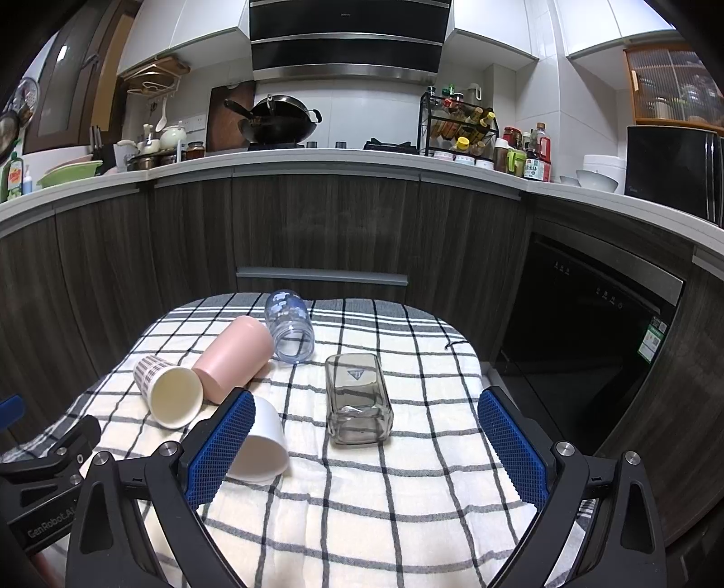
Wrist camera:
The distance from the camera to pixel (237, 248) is 85.1 cm.
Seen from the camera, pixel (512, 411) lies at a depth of 8.5 cm.
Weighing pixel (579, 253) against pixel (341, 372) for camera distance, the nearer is pixel (341, 372).
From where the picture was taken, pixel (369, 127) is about 115.5 cm away.
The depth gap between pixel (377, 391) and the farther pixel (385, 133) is 89.5 cm.
